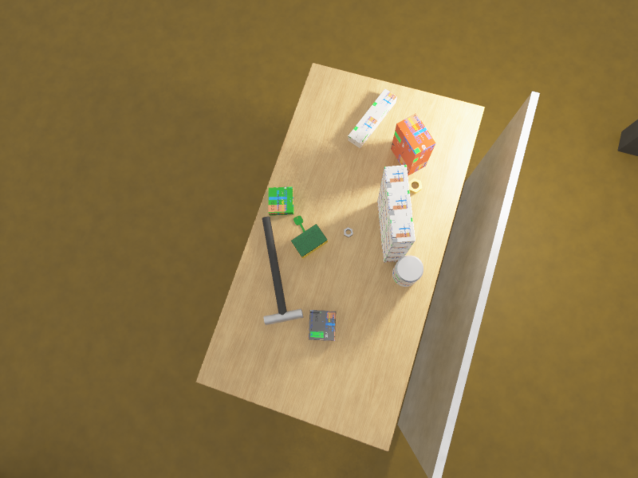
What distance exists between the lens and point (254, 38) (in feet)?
7.443

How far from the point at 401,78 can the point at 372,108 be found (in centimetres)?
87.9

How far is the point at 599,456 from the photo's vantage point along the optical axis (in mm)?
1771

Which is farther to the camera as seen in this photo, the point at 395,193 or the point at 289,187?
the point at 289,187

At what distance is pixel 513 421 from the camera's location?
1817 millimetres

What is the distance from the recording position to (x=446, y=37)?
220.3 cm

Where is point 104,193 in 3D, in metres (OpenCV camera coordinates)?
(-1.009, -0.215, 2.141)

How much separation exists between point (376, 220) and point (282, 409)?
0.605 meters

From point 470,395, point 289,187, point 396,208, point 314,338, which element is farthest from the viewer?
point 470,395

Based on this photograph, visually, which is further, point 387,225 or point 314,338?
point 314,338

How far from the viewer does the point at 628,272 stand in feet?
6.274

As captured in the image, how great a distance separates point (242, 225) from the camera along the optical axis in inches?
81.23

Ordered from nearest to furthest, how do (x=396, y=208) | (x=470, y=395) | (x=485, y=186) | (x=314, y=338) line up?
(x=396, y=208), (x=314, y=338), (x=485, y=186), (x=470, y=395)

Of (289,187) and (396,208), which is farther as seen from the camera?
(289,187)

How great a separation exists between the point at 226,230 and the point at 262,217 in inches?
29.22

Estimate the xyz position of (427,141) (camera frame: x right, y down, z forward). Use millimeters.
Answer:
(291, -263, 1227)

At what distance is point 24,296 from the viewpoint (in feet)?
6.747

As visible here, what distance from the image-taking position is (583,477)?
1759 mm

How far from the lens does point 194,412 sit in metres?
1.902

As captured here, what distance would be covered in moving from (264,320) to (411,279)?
428 millimetres

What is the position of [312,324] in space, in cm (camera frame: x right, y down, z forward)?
(-1.9, 24.2, 128.4)

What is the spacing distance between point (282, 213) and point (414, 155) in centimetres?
41.6

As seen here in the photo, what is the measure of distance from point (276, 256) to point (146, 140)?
3.996 ft
